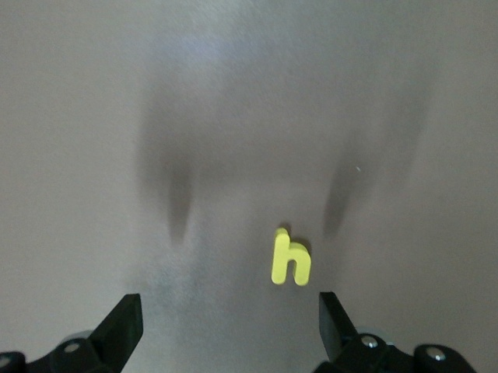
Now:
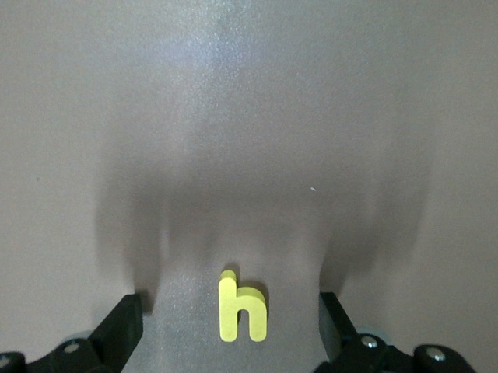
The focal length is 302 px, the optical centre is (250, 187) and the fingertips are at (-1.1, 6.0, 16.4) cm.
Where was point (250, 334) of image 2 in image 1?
[295, 279]
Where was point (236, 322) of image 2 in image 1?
[286, 269]
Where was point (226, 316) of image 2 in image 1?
[278, 263]
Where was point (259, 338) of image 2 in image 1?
[302, 283]
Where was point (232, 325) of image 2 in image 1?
[282, 271]
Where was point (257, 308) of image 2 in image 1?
[304, 260]
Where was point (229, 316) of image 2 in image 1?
[280, 264]
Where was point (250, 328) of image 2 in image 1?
[296, 274]
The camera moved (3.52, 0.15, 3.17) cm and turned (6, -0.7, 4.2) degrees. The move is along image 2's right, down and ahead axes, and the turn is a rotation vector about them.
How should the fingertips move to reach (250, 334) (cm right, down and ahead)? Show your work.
Match in image 1: (295, 279)
Lens distortion: small
Without the rotation = (295, 279) rotated by (-6, 0.7, -4.2) degrees = (309, 311)
Shift in x = 309 - 250 = 59 px
Pixels from centre = 309 - 250 = 59 px
Depth = (focal length · move right - pixels from centre · move ahead) / shift = (302 · 3.52 - 59 · 3.17) / 59 = (1063.04 - 187.03) / 59 = 876.01 / 59 = 14.8 cm
Right of the camera = (x - centre x) · depth / focal length = (250 - 250) · 14.8 / 302 = 0.0 cm
Down from the camera = (y - centre y) · depth / focal length = (334 - 187) · 14.8 / 302 = 7.2 cm
From the fingertips = (right, down, depth) - fingertips = (0.0, 7.2, 14.8) - (-1.1, 6.0, 16.4) = (1.1, 1.2, -1.6) cm
If I closed now, would that point be between the fingertips? maybe
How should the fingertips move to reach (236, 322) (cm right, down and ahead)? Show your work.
Match in image 1: (286, 269)
Lens distortion: small
Without the rotation = (286, 269) rotated by (-6, 0.7, -4.2) degrees = (298, 301)
Shift in x = 298 - 236 = 62 px
Pixels from centre = 298 - 250 = 48 px
Depth = (focal length · move right - pixels from centre · move ahead) / shift = (302 · 3.52 - 48 · 3.17) / 62 = (1063.04 - 152.16) / 62 = 910.88 / 62 = 14.7 cm
Right of the camera = (x - centre x) · depth / focal length = (236 - 250) · 14.7 / 302 = -0.7 cm
Down from the camera = (y - centre y) · depth / focal length = (322 - 187) · 14.7 / 302 = 6.6 cm
From the fingertips = (right, down, depth) - fingertips = (-0.7, 6.6, 14.7) - (-1.1, 6.0, 16.4) = (0.4, 0.6, -1.7) cm
If I closed now, would that point be between the fingertips? yes
